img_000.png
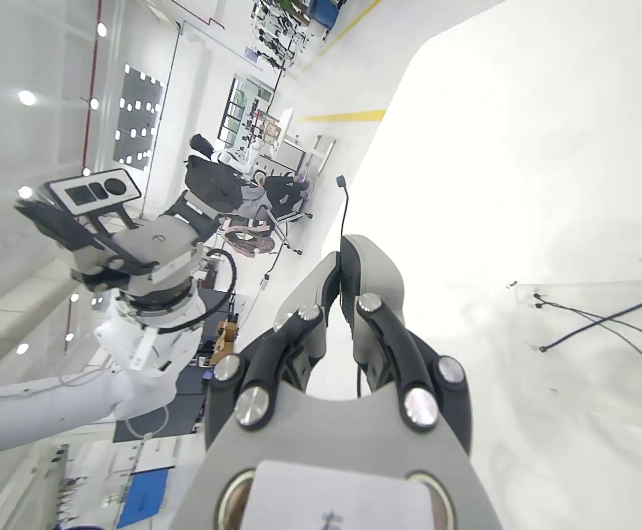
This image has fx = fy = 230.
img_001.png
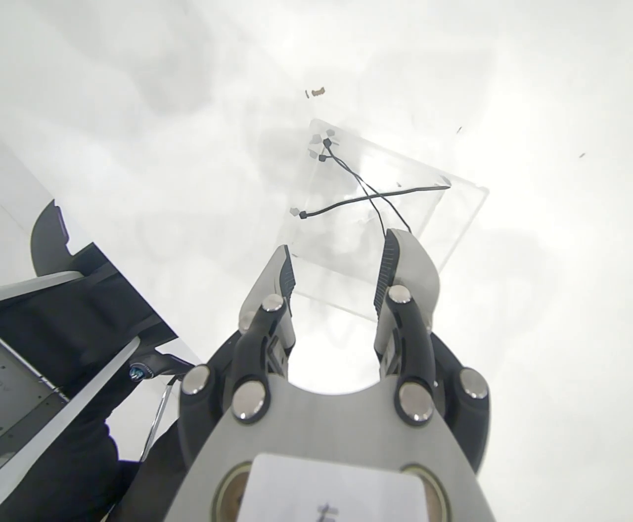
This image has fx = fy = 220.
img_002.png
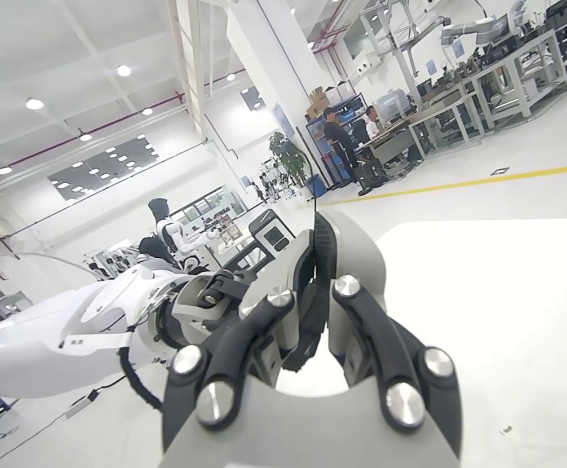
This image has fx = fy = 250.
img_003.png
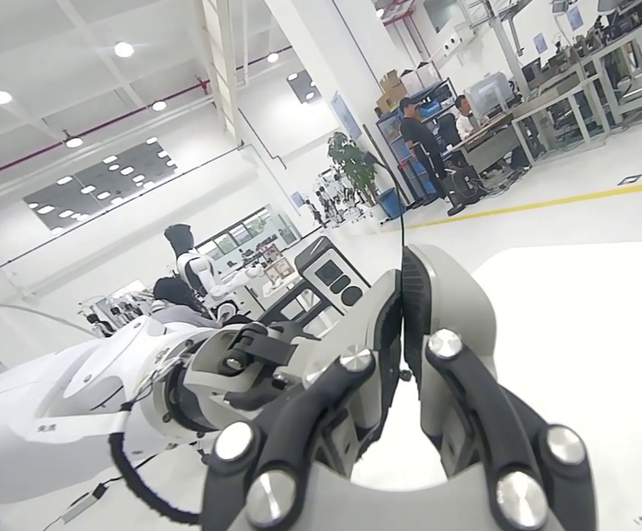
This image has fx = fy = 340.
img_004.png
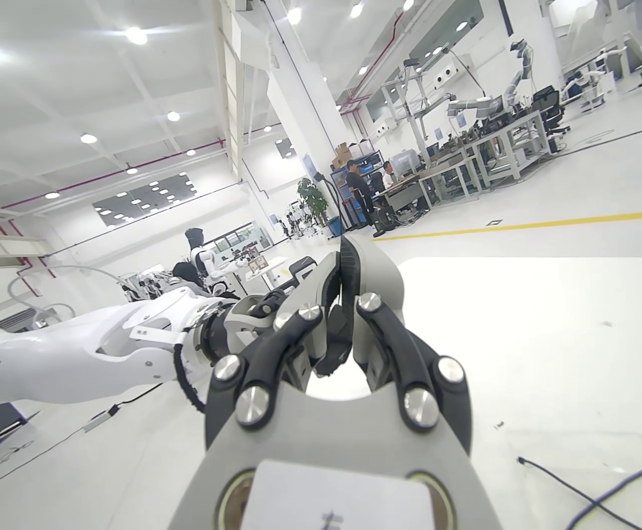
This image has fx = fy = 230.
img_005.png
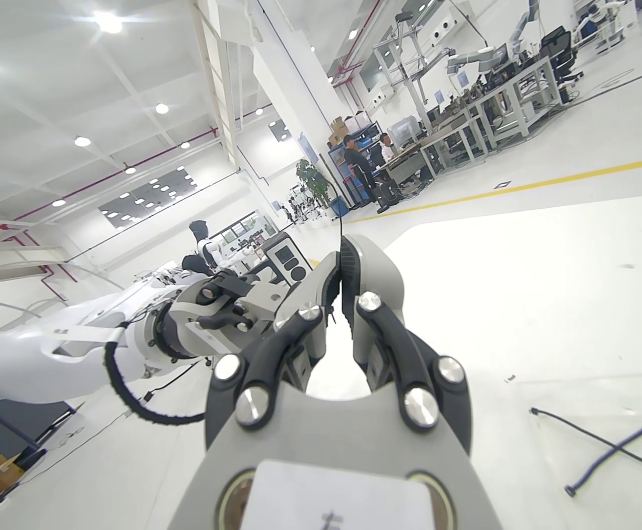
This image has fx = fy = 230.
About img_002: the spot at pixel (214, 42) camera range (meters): 5.4
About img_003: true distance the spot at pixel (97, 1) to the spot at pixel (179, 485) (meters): 5.7
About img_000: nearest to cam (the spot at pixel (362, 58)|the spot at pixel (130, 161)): spot at pixel (362, 58)
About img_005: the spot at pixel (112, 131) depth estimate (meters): 4.8
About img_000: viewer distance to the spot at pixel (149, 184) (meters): 5.9
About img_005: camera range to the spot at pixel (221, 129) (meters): 6.4
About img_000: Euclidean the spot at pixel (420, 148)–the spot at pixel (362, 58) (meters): 3.1
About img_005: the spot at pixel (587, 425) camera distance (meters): 0.2
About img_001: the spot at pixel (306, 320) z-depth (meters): 0.2
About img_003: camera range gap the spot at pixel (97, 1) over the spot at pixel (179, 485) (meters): 2.7
